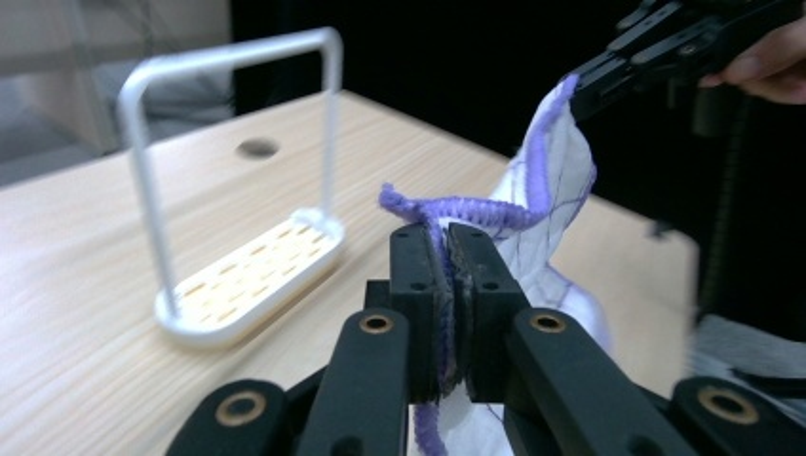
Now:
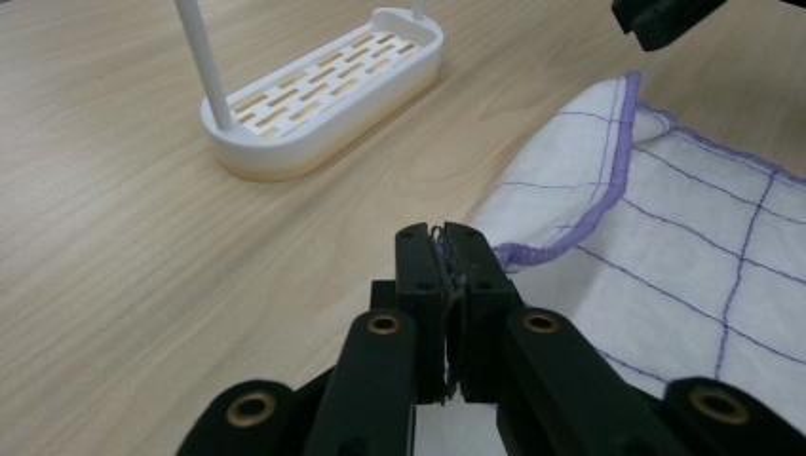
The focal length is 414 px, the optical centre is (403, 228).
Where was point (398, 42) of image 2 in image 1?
[312, 233]
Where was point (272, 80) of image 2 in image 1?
[213, 269]
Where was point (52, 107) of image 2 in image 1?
[26, 292]
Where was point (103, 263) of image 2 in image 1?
[64, 430]
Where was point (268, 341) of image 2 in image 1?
out of view
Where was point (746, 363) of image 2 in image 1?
out of view
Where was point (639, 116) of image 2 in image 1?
hidden
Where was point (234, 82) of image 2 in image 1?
[182, 268]
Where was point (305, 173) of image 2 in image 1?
[232, 345]
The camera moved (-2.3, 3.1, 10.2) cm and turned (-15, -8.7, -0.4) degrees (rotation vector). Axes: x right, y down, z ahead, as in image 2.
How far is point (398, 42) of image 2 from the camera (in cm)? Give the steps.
Same point in image 1: (312, 233)
Lens distortion: small
Corrected for the turn = (312, 233) rotated by (15, 8.7, 0.4) degrees = (375, 123)
Parallax in y = 123 − 42 = 81 px
Pixels from centre = 123 − 228 = -105 px
Depth = (focal length × move down − pixels from centre × move ahead) ÷ parallax = (414 × 3.1 − (-105) × 10.2) ÷ 81 = (1283.4 − (-1071)) ÷ 81 = 2354.4 ÷ 81 = 29.1 cm
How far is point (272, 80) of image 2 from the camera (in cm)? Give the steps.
Same point in image 1: (213, 269)
Lens distortion: small
Corrected for the turn = (213, 269) rotated by (15, 8.7, 0.4) degrees = (284, 159)
Parallax in y = 159 − 80 = 79 px
Pixels from centre = 159 − 228 = -69 px
Depth = (focal length × move down − pixels from centre × move ahead) ÷ parallax = (414 × 3.1 − (-69) × 10.2) ÷ 79 = (1283.4 − (-703.8)) ÷ 79 = 1987.2 ÷ 79 = 25.2 cm
